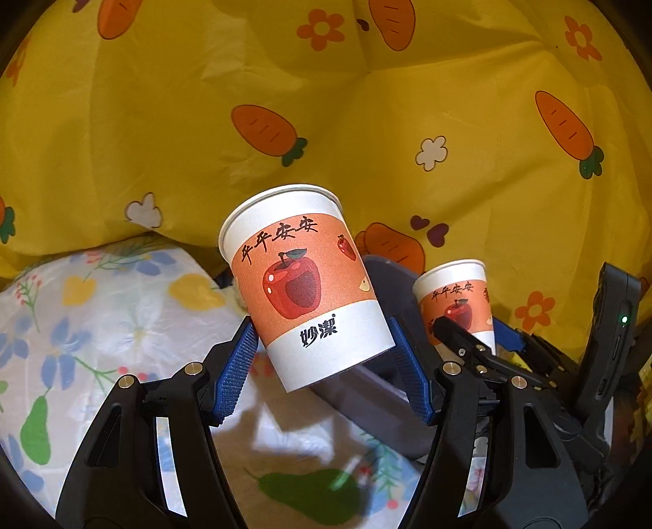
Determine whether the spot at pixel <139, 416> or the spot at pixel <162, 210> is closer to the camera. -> the spot at pixel <139, 416>
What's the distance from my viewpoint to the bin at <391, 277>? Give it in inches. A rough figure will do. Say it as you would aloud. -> fifteen inches
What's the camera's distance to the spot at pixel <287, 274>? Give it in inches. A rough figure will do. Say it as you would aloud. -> four inches
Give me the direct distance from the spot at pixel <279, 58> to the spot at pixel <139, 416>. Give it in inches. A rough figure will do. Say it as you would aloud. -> nineteen inches
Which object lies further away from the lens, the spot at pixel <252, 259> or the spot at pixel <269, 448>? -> the spot at pixel <269, 448>
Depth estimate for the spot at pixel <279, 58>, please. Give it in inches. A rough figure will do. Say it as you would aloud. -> twelve inches
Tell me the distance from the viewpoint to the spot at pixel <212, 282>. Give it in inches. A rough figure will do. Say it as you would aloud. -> thirteen inches
